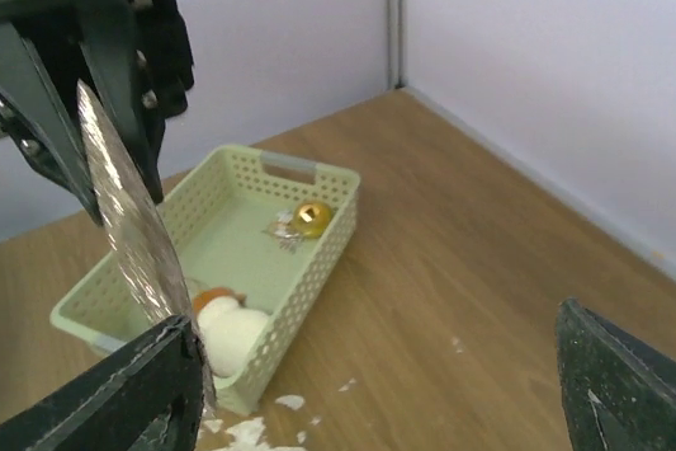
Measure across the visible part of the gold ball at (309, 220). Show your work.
Physical size ~ 4.7 cm
Endpoints: (301, 233), (322, 202)
Apparent size = sqrt((322 - 301)**2 + (233 - 202)**2) = 37 px
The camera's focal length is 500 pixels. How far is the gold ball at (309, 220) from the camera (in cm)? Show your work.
Distance from the camera = focal length * physical size / apparent size = 500 * 4.7 / 37 = 63.5 cm
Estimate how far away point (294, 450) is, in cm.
44.1
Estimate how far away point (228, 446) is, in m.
0.446
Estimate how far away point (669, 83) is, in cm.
52.3
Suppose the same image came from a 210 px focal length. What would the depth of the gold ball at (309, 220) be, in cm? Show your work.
Distance from the camera = focal length * physical size / apparent size = 210 * 4.7 / 37 = 26.7 cm
